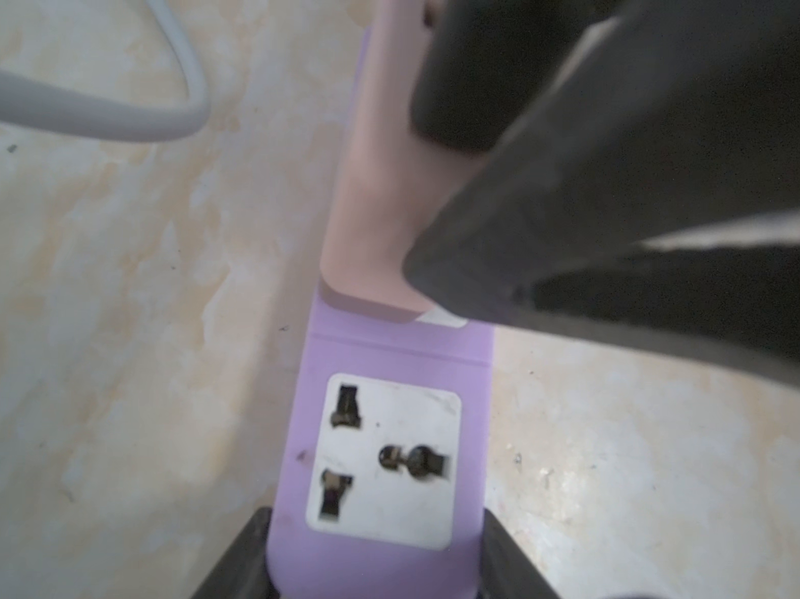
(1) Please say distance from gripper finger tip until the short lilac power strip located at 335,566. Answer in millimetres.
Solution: approximately 28 mm
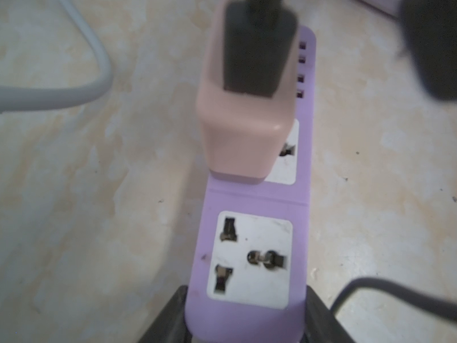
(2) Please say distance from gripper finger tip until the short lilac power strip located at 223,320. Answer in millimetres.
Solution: approximately 28 mm
